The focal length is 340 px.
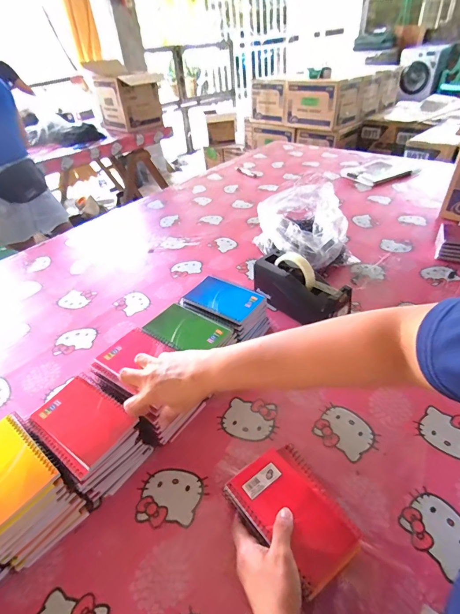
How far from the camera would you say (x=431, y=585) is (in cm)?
36.6

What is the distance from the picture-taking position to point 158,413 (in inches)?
17.98

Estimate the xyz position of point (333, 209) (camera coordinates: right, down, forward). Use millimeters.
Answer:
(229, -215, 744)

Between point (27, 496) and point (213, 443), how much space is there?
23.8 centimetres

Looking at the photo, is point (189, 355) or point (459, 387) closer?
point (459, 387)

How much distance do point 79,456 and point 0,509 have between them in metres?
0.090

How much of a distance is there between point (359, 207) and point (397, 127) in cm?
178.3

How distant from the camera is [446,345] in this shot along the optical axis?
26.2cm

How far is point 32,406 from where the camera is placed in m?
0.572

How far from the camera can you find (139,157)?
2.185 meters

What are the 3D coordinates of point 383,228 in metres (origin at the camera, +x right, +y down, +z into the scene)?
(0.440, -0.225, 0.963)

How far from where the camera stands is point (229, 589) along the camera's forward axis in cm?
37.1

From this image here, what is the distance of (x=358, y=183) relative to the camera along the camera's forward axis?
47.83 inches

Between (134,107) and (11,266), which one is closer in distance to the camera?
(11,266)

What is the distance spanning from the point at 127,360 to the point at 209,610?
31.7 cm

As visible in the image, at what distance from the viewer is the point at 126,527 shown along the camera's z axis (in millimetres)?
426

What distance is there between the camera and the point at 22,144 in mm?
1538

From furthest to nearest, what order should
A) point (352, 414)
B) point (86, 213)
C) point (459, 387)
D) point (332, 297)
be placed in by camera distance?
1. point (86, 213)
2. point (332, 297)
3. point (352, 414)
4. point (459, 387)

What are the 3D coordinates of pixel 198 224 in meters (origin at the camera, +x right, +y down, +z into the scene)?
(-0.101, -0.261, 1.064)

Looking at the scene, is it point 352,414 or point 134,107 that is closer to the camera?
point 352,414

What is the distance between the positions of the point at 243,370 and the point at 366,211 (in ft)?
2.876

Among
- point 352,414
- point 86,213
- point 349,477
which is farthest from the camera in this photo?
point 86,213

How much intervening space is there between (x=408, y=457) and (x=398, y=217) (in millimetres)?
764
